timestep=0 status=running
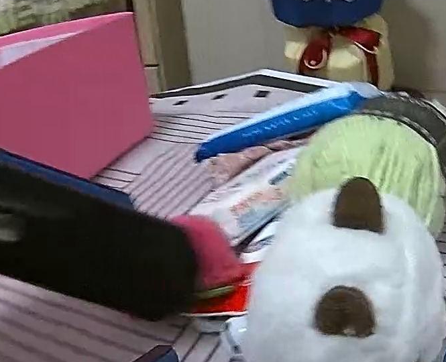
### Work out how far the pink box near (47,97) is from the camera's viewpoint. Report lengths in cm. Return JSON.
{"value_cm": 33.8}

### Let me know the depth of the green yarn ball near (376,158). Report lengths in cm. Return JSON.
{"value_cm": 21.3}

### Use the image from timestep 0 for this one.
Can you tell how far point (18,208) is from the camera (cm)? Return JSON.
{"value_cm": 7.4}

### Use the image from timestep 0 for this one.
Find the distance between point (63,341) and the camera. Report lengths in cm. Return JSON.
{"value_cm": 22.9}

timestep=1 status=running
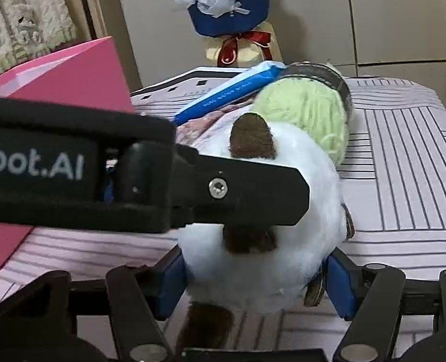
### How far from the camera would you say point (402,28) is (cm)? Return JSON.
{"value_cm": 87.4}

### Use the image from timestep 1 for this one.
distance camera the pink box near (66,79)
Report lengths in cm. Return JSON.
{"value_cm": 32.8}

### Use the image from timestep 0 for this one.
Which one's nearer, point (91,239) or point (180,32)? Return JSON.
{"value": "point (91,239)"}

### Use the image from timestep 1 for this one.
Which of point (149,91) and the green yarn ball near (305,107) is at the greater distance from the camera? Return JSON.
{"value": "point (149,91)"}

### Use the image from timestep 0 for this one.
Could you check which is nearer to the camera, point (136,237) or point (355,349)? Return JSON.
{"value": "point (136,237)"}

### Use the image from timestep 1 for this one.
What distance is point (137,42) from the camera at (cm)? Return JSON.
{"value_cm": 109.5}

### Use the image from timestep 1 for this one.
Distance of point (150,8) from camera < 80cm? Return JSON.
{"value": false}

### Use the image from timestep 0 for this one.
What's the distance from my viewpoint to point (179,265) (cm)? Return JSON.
{"value_cm": 9.3}

